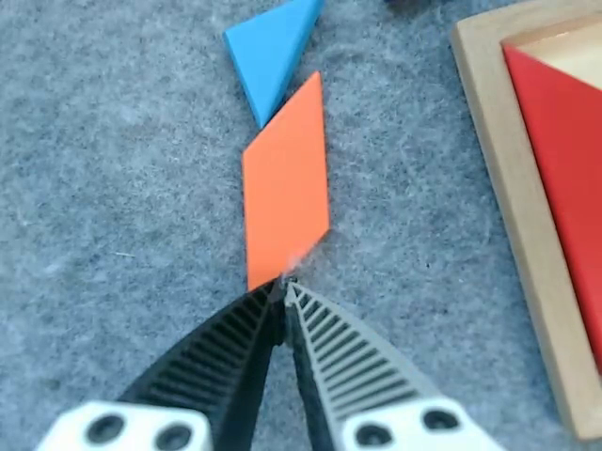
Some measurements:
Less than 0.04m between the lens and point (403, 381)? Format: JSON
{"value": false}

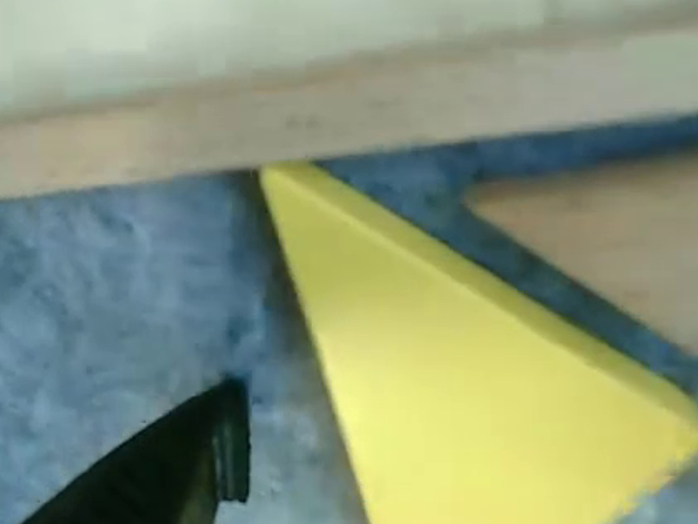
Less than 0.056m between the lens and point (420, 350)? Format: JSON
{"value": false}

